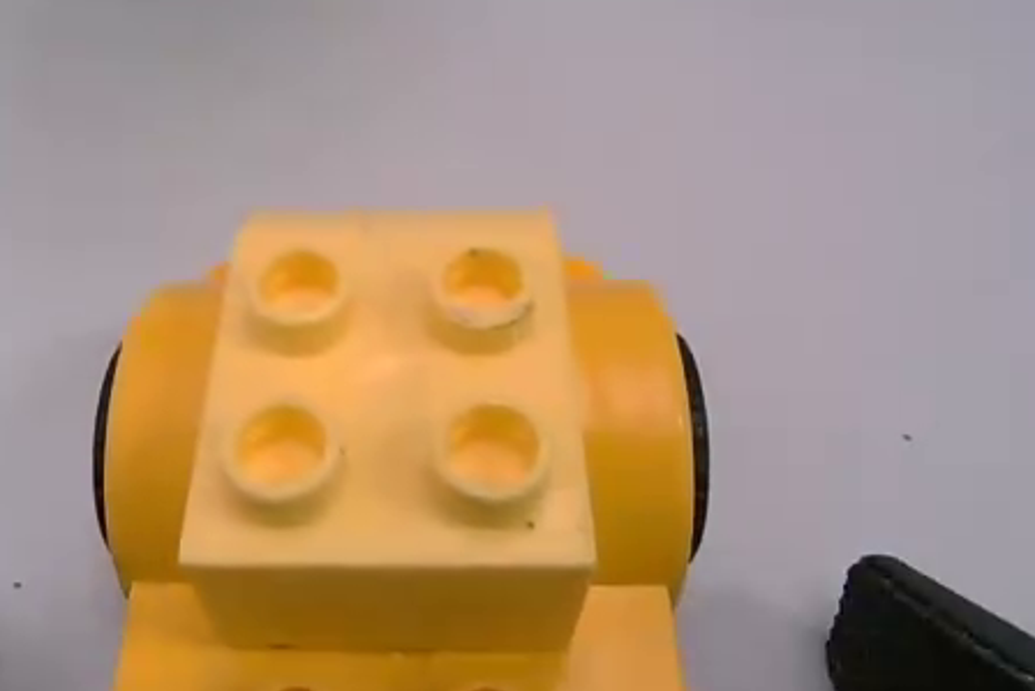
width across the pale-yellow block located at (405, 509) (metres): 0.031
the yellow block located at (620, 673) to the pale-yellow block located at (405, 509) straight line (metres): 0.027
viewer distance to the yellow block located at (620, 673) (metres): 0.080
